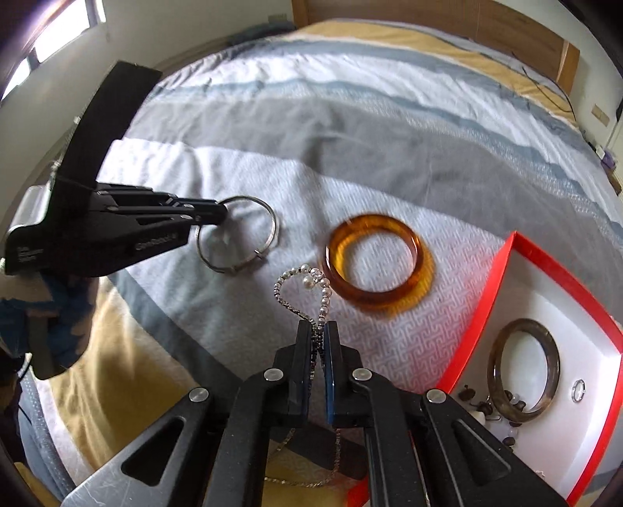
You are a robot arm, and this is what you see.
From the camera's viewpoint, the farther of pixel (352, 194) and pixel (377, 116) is pixel (377, 116).
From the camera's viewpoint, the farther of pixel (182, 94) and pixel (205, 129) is pixel (182, 94).
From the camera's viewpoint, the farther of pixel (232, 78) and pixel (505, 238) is pixel (232, 78).
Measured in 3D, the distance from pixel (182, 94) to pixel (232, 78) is 15.3 centimeters.
